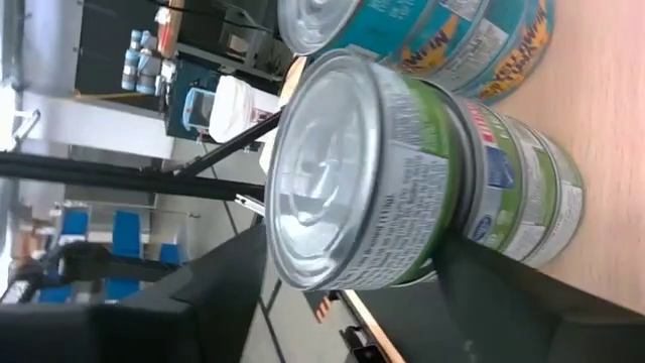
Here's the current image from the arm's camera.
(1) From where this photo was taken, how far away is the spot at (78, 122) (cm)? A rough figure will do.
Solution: 424 centimetres
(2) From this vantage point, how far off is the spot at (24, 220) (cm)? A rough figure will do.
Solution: 403 centimetres
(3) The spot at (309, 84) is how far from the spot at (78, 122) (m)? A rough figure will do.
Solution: 5.30 metres
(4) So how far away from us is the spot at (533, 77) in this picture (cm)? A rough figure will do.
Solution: 18 centimetres
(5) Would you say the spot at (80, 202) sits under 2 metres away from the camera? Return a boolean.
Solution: False
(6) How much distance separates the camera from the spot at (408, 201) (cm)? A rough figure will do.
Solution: 9 centimetres
